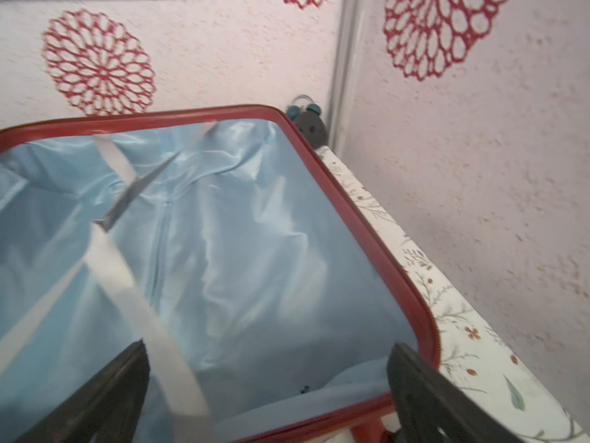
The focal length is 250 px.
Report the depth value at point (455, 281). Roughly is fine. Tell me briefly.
Somewhere near 39 cm.
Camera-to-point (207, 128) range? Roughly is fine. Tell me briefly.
Maybe 40 cm.
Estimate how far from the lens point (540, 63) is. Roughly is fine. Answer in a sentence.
I'd estimate 26 cm.
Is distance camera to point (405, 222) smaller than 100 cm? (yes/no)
Yes.
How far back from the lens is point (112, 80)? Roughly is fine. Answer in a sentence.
The depth is 42 cm.
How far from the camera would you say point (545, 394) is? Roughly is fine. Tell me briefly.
Approximately 26 cm.
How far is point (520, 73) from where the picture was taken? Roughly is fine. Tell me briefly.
Estimated at 27 cm.
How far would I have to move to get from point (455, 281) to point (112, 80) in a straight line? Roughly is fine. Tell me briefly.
Straight line: 65 cm.
